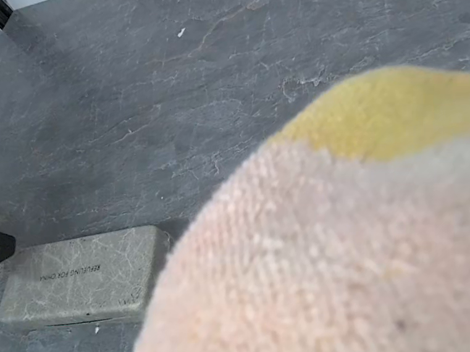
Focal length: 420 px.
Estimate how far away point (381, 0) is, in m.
0.37
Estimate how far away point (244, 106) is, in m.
0.39
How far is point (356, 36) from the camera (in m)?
0.36
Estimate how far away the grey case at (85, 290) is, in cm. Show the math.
Physical size ≈ 7.0 cm
Endpoints: (80, 237), (88, 322)
Size in pixels = √((88 − 80)² + (322 − 237)²) = 85 px
Distance from the camera = focal length × physical size / size in pixels = 420 × 7.0 / 85 = 34.6 cm
